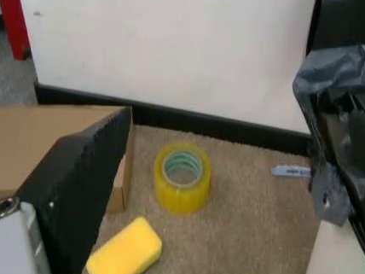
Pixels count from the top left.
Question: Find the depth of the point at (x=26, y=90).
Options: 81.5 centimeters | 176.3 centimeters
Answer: 81.5 centimeters

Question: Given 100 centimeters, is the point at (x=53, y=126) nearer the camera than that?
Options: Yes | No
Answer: Yes

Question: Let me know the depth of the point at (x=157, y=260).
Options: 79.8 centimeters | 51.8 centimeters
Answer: 51.8 centimeters

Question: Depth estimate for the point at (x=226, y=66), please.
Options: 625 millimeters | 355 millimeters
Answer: 625 millimeters

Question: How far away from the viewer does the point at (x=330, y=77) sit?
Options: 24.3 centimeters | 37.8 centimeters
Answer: 37.8 centimeters

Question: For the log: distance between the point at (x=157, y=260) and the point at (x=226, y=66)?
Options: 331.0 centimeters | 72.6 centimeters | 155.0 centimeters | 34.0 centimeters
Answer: 34.0 centimeters

